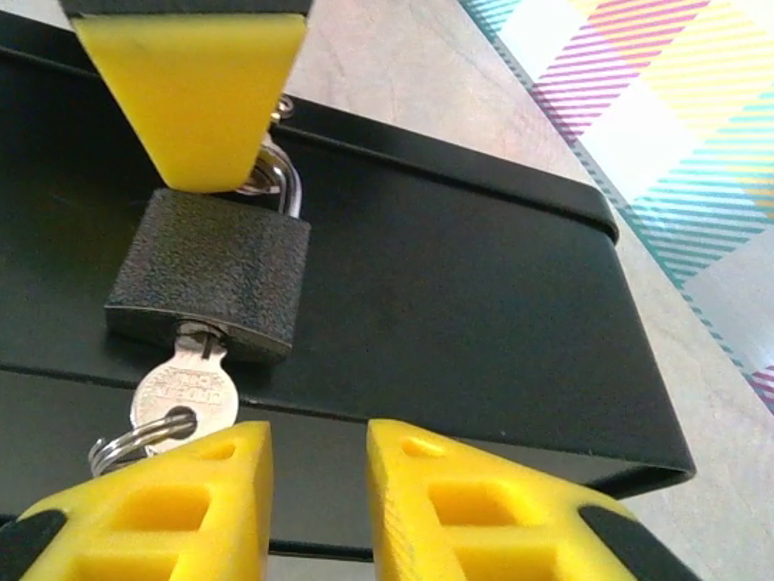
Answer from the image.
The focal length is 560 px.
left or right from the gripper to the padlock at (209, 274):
left
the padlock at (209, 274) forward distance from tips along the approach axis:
2.1 centimetres
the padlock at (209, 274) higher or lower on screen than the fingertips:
higher
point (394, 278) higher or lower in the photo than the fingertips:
higher
